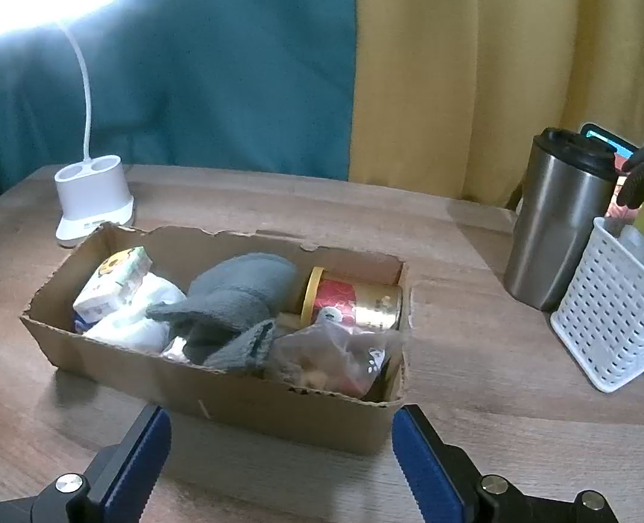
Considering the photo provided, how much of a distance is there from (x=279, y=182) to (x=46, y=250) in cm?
32.9

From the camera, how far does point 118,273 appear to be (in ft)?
0.82

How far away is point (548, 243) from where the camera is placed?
0.953ft

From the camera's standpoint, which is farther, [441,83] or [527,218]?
[441,83]

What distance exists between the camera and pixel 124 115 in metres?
0.51

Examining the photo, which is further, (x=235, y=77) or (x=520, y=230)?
(x=235, y=77)

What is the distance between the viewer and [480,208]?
1.627 feet

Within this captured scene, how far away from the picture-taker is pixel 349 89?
1.457ft

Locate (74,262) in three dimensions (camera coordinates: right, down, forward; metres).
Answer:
(-0.199, -0.005, 0.252)

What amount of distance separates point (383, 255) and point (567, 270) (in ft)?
0.62

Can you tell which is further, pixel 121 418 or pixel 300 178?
pixel 300 178

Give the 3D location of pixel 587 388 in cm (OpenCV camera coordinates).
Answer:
(23.8, 9.9, 24.9)

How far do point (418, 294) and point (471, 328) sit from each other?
2.38 inches

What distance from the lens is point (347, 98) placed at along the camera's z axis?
0.45m

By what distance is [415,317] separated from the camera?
0.31 meters

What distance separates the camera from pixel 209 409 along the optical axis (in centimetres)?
20.4

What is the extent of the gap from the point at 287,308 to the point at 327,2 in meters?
0.37

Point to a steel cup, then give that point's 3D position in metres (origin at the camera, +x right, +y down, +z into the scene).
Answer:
(556, 223), at (0.206, -0.040, 0.278)
